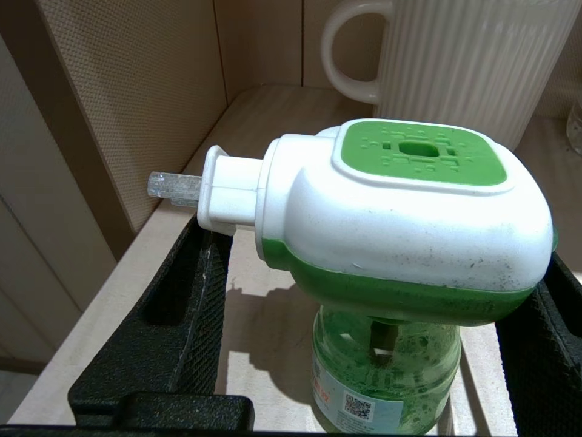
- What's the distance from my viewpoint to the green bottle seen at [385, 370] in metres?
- Roughly 0.091 meters.
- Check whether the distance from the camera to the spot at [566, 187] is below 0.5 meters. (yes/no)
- Yes
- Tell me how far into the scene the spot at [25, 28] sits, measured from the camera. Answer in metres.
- Close to 0.131 meters.
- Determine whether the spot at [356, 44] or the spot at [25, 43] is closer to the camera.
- The spot at [25, 43] is closer.
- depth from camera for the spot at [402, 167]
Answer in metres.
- It's about 0.068 meters away.
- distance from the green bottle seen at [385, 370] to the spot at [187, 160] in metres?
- Looks like 0.176 meters.
